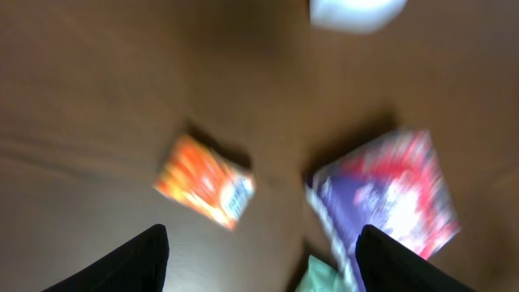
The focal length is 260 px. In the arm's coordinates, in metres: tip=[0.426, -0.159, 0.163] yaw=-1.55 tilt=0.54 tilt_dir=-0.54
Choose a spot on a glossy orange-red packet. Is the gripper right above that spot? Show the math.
Glossy orange-red packet: pixel (200, 181)
Where the gripper would land: (212, 184)
Error right in the picture ≈ -0.009 m
Error up in the picture ≈ 0.002 m
Picture right, in the arm's axes = (cos(yaw), sin(yaw)) = (cos(-1.55), sin(-1.55)) = (0.021, -1.000)
Picture up, in the arm's axes = (-sin(yaw), cos(yaw)) = (1.000, 0.021)
Move = error right * picture right + error up * picture up = -0.009 * (0.021, -1.000) + 0.002 * (1.000, 0.021) = (0.002, 0.009) m
Target = tip + move = (0.426, -0.159) + (0.002, 0.009) = (0.428, -0.150) m
Length of the move = sqrt(0.002^2 + 0.009^2) = 0.009 m
Lined up (within 0.02 m)? 0.009 < 0.02, so yes
